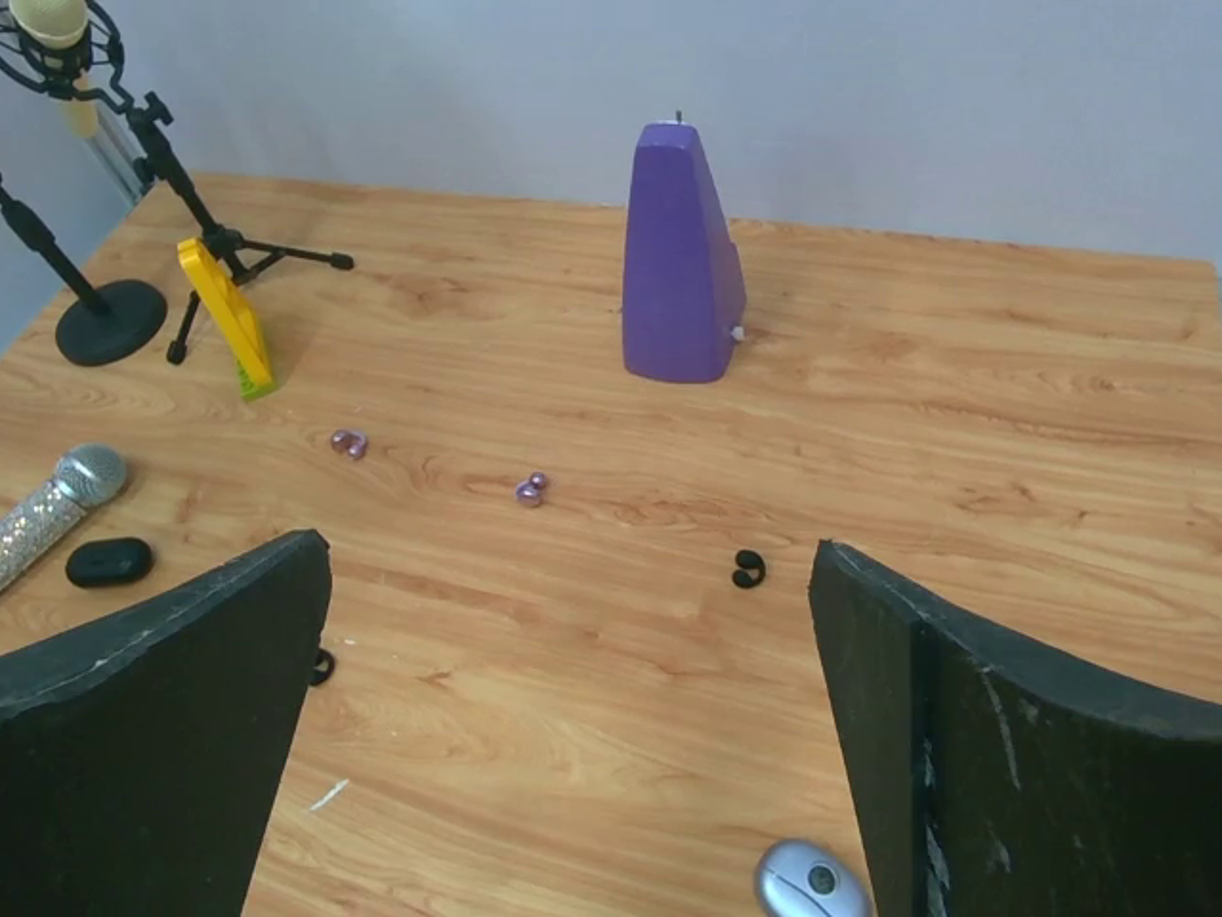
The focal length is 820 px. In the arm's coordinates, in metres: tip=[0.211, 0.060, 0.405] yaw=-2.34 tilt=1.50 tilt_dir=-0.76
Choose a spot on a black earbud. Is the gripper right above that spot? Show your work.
Black earbud: pixel (751, 564)
Going straight down, the gripper lands at: (685, 887)
Offset right in the image ~ 0.057 m
Offset up in the image ~ 0.201 m
Image right, in the arm's axes = (cos(yaw), sin(yaw)) = (cos(-2.34), sin(-2.34)) = (-0.696, -0.718)
Image up, in the arm's axes = (-sin(yaw), cos(yaw)) = (0.718, -0.696)
Move = offset right * image right + offset up * image up = 0.057 * (-0.696, -0.718) + 0.201 * (0.718, -0.696) = (0.105, -0.181) m
Goal = tip + move = (0.211, 0.060) + (0.105, -0.181) = (0.316, -0.121) m
Length of the move = sqrt(0.105**2 + (-0.181)**2) = 0.209 m
Lined up (within 0.02 m)? 0.209 >= 0.02, so no
